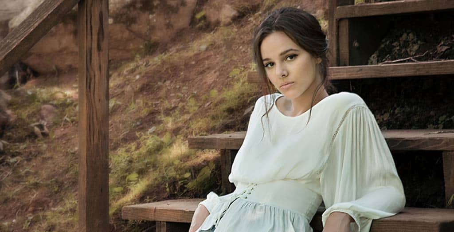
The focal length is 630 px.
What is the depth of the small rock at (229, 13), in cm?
525.0
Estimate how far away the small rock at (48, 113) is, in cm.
500.4
